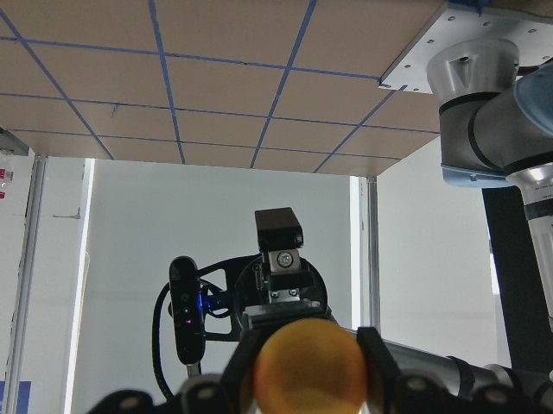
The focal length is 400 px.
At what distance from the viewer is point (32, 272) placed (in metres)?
1.266

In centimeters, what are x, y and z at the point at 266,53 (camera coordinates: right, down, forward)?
(-2.2, -28.2, 73.8)

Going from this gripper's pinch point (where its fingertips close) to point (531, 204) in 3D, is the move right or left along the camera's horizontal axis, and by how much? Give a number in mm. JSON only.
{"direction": "right", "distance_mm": 332}

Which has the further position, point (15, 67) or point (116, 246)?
point (116, 246)

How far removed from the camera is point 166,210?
7.900ft

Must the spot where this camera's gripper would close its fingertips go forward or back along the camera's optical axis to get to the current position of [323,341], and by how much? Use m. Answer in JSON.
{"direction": "back", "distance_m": 0.027}

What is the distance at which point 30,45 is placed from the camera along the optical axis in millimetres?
719

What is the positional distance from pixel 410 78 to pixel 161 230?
190.0 cm

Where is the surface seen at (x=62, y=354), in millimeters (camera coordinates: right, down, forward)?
(-1214, 829, 2254)

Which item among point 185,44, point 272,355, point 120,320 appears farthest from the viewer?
point 120,320

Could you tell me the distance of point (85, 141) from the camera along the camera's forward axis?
121.9 centimetres

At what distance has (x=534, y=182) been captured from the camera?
0.538m

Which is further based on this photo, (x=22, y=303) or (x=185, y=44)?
(x=22, y=303)

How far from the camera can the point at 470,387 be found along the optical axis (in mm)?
583

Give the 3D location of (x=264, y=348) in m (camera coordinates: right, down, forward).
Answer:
(-0.005, 0.047, 0.135)

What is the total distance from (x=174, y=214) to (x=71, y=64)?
1672 mm

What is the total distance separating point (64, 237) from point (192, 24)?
206.6 cm

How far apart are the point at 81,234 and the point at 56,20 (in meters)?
1.927

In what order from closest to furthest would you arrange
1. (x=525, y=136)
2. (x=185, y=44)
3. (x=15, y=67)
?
(x=525, y=136), (x=185, y=44), (x=15, y=67)

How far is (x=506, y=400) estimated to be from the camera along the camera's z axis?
0.100 meters

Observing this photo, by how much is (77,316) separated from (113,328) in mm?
213

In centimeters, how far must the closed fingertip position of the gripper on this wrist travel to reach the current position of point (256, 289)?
16.0

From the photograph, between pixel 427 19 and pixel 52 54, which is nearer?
pixel 427 19

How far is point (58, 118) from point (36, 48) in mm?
347

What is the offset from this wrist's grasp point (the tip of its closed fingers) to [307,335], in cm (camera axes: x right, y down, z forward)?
(-0.2, -1.5, -2.7)

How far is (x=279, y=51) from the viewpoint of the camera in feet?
2.389

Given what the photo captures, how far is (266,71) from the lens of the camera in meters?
0.797
